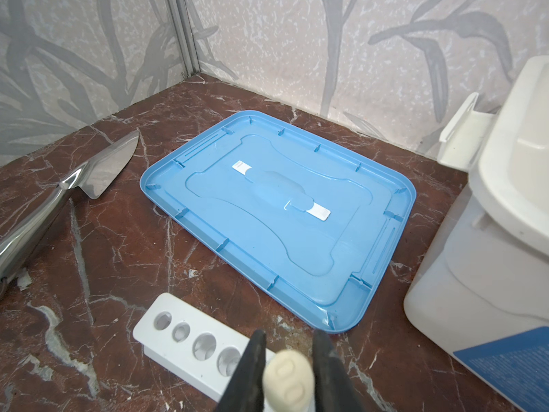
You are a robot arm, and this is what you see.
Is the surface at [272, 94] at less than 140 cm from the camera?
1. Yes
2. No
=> 1
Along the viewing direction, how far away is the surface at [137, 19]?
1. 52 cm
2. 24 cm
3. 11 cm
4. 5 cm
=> 1
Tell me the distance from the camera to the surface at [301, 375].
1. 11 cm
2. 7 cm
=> 2
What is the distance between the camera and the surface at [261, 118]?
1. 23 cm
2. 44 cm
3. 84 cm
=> 2
